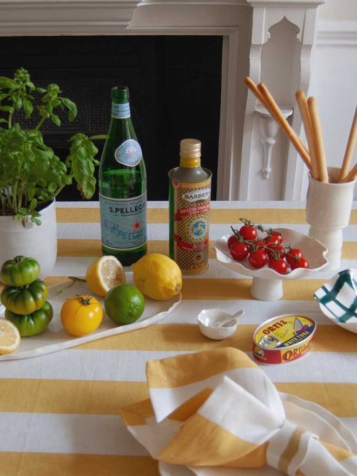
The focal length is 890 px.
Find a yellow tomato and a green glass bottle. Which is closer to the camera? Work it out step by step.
Yellow tomato: pixel (81, 315), depth ≈ 129.5 cm
Green glass bottle: pixel (123, 185), depth ≈ 148.2 cm
Compare the depths: 129.5 < 148.2
Closer to the camera: yellow tomato
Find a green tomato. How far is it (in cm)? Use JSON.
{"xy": [32, 320], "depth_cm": 129.7}
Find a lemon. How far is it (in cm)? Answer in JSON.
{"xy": [157, 276], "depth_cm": 137.3}
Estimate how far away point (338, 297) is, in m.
1.375
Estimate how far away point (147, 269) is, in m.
1.382
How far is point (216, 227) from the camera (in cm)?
165.9
